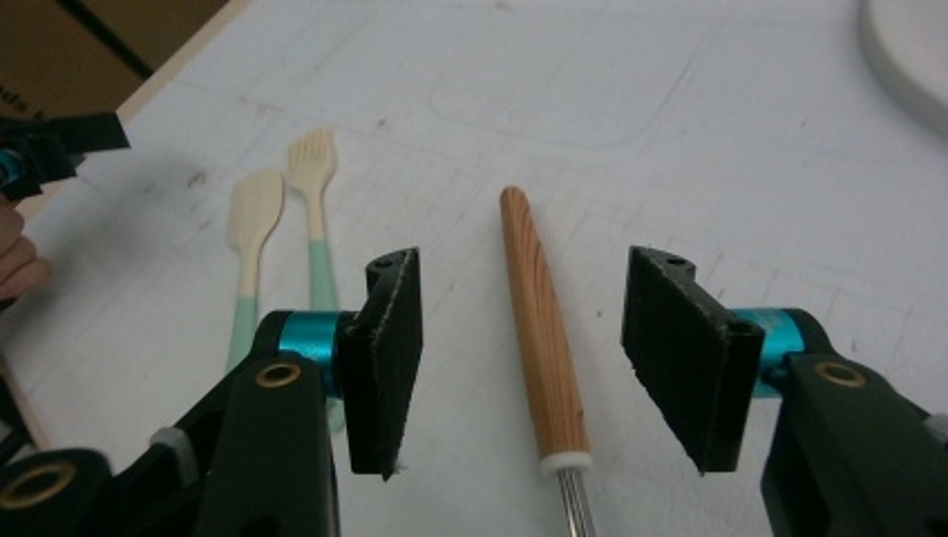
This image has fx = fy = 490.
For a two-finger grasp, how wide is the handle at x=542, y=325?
1.6 cm
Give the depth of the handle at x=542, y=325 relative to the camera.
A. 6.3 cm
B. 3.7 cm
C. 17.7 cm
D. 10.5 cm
C
